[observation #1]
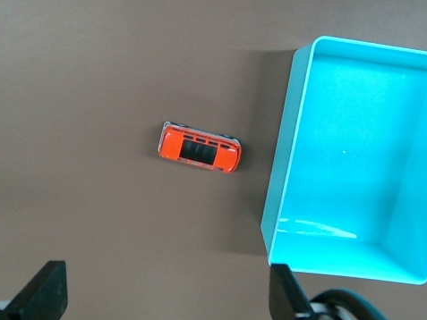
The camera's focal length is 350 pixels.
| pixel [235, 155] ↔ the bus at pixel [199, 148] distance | 5.5 cm |
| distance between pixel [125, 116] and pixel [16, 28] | 20.3 cm |
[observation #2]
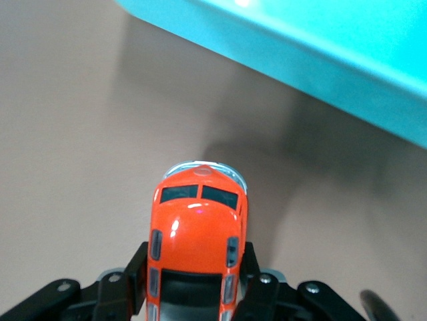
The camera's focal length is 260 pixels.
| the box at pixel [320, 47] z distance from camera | 10.3 cm |
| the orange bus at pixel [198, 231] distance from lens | 11.1 cm |
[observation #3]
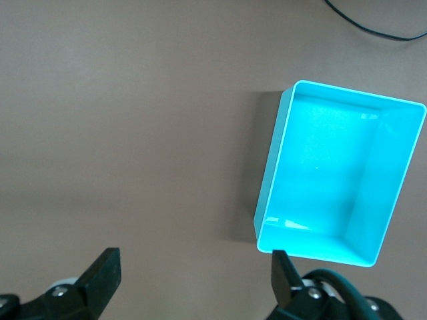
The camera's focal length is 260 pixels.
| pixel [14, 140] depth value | 53.4 cm |
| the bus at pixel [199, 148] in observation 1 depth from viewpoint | 49.2 cm |
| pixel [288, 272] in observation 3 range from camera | 12.1 cm |
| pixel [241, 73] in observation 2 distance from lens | 19.3 cm |
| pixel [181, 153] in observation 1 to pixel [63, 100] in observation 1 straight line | 20.2 cm |
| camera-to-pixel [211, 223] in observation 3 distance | 58.3 cm |
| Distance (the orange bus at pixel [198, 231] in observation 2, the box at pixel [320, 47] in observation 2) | 9.1 cm |
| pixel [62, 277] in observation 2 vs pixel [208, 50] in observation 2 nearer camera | Pixel [208, 50] in observation 2 |
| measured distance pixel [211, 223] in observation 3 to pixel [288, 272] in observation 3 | 47.2 cm |
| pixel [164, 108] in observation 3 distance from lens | 53.0 cm |
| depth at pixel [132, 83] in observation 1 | 51.6 cm |
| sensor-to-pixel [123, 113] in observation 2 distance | 20.7 cm |
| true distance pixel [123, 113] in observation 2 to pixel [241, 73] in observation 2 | 9.9 cm |
